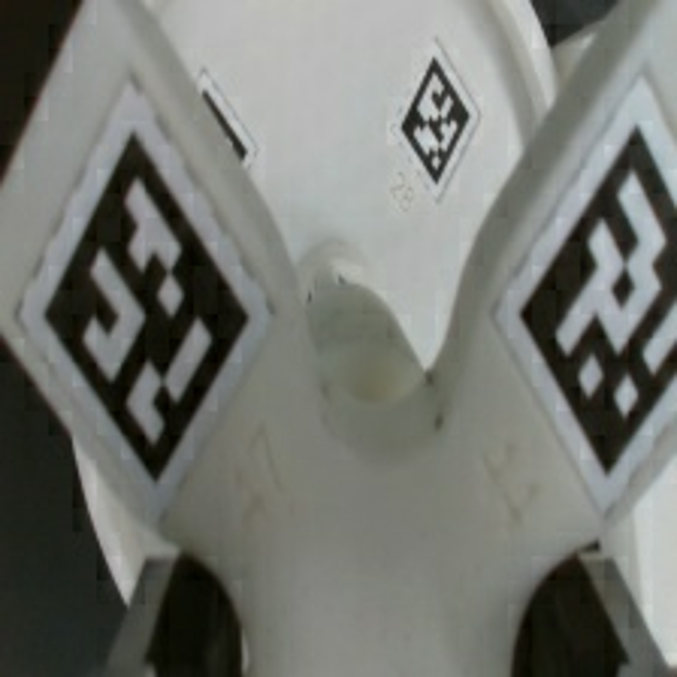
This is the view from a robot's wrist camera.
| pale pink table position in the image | not in the image |
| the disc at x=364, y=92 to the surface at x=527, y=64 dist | 6.4 centimeters |
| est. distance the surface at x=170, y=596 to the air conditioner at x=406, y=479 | air conditioner not found |
